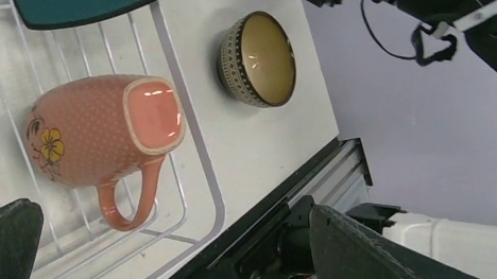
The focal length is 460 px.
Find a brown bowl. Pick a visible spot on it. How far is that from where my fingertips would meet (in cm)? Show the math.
Where the fingertips would meet: pixel (172, 211), depth: about 14.9 cm
Brown bowl: pixel (255, 64), depth: about 54.2 cm
Ahead = object depth - fingertip depth = 54.2 - 14.9 = 39.3 cm
Right of the fingertips: about 8.4 cm
Down from the fingertips: about -12.9 cm
Total distance = sqrt(ahead^2 + right^2 + down^2) = sqrt(39.3^2 + 8.4^2 + (-12.9)^2) = 42.2 cm
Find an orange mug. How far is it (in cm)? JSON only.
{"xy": [105, 124], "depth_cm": 28.4}
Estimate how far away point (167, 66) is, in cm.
49.6
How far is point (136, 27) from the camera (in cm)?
47.0
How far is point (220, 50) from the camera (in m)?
0.531
